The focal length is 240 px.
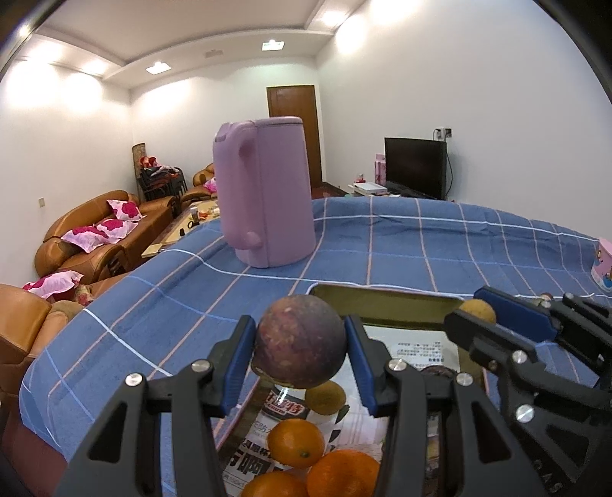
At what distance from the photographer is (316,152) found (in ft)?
13.323

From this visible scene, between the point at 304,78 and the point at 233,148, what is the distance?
449.5 centimetres

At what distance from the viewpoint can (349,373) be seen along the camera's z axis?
0.175m

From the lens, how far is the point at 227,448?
0.333 ft

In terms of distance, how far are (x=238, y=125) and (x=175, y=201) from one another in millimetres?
3427

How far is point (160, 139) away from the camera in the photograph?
128.18 inches

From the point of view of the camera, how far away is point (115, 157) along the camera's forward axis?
8.510 feet

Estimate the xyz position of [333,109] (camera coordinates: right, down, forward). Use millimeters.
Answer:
(548, -2454, 3174)

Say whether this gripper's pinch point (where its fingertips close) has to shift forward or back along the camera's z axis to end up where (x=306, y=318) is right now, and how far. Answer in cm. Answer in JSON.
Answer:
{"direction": "back", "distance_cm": 3.0}

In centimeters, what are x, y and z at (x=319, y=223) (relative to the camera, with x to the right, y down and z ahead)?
(3.9, -7.3, 43.9)

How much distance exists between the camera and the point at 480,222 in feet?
1.087

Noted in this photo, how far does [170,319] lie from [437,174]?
68.35 inches

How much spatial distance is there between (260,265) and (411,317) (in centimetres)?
22.3

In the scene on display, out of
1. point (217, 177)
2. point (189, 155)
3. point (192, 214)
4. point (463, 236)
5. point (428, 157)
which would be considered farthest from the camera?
point (189, 155)

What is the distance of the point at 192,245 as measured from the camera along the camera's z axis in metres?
0.373

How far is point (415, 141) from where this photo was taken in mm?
1473

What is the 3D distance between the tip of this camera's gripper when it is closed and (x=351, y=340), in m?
0.038

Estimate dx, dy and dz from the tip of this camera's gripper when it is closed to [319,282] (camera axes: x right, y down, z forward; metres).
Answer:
(0.026, -0.008, 0.170)

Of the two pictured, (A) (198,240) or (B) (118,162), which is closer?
(A) (198,240)

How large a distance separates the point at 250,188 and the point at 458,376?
0.296 metres

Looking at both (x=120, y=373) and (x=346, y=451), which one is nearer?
(x=346, y=451)

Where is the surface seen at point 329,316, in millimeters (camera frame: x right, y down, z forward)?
(14, 25, 105)

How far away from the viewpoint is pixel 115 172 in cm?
261.9

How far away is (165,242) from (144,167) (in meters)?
2.662

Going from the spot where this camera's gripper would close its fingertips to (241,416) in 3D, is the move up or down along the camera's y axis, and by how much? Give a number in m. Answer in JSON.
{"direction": "down", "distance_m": 0.063}

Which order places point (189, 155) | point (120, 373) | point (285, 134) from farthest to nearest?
point (189, 155)
point (285, 134)
point (120, 373)

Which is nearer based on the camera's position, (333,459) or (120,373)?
(333,459)
